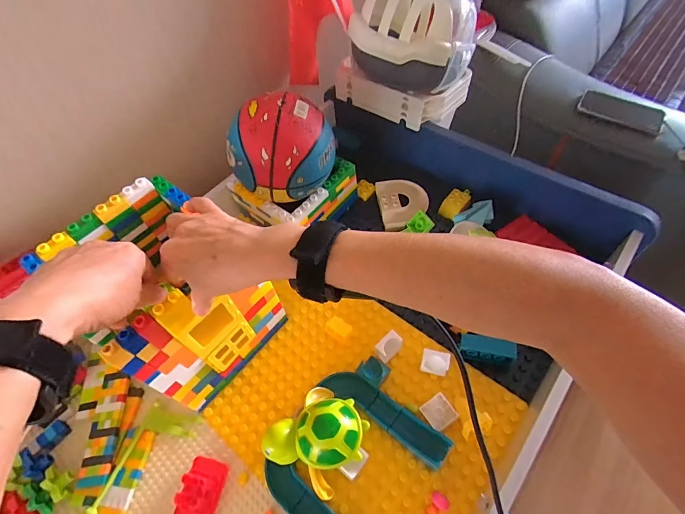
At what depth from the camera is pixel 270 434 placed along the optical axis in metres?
0.380

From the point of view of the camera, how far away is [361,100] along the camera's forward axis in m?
0.648

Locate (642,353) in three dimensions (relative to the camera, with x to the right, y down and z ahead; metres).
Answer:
(0.155, 0.050, 0.189)

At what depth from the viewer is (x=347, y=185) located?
1.893 ft

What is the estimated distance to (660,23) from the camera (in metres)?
1.518

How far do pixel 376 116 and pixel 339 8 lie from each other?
170 millimetres

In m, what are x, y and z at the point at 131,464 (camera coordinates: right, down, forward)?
(-0.245, 0.241, 0.425)

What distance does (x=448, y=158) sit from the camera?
60.4 centimetres

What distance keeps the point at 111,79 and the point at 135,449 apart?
46.1cm

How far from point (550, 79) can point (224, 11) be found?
77.3cm

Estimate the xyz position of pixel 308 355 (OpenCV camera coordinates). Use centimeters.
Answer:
(-4.5, 13.1, 48.8)

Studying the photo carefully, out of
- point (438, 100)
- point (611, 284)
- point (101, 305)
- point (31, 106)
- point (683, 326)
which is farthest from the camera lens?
point (438, 100)

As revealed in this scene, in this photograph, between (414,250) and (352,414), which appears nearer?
(414,250)

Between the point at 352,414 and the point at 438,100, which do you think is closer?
the point at 352,414

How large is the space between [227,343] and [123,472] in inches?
7.46

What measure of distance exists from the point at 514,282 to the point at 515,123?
29.39 inches

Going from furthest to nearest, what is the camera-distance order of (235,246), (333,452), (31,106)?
1. (31,106)
2. (333,452)
3. (235,246)

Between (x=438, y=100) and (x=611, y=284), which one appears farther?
(x=438, y=100)

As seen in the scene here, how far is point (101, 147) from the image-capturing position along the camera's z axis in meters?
0.491

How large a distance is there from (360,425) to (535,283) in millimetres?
255

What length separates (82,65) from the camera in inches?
17.45

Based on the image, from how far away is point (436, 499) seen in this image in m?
0.381

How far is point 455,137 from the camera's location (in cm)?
58.5
